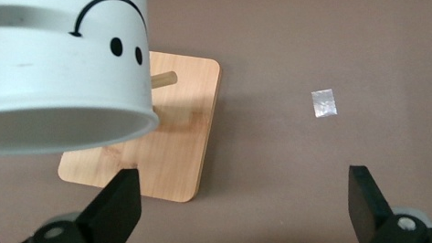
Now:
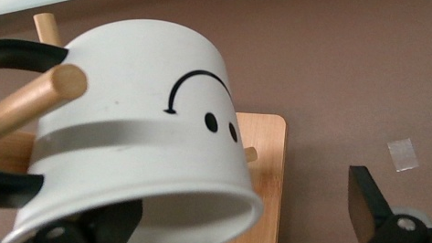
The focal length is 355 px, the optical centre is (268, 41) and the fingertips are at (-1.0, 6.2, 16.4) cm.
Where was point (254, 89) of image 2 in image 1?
[194, 34]
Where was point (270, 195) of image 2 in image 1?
[198, 132]
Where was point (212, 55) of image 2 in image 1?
out of view
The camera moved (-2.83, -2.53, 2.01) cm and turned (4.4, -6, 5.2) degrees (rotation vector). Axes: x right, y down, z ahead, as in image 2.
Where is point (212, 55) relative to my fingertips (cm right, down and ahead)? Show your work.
Match in image 1: out of view, so can't triangulate
Depth by eye ≈ 17.9 cm
Right of the camera = (x − centre x) × depth ÷ focal length = (212 − 268) × 17.9 ÷ 355 = -2.8 cm
Down from the camera = (y − centre y) × depth ÷ focal length = (55 − 41) × 17.9 ÷ 355 = 0.7 cm
Offset = (right, down, depth) − fingertips = (-2.8, 0.7, 17.9) − (-1.0, 6.2, 16.4) = (-1.8, -5.5, 1.5) cm
Is that point where the fingertips would close? no
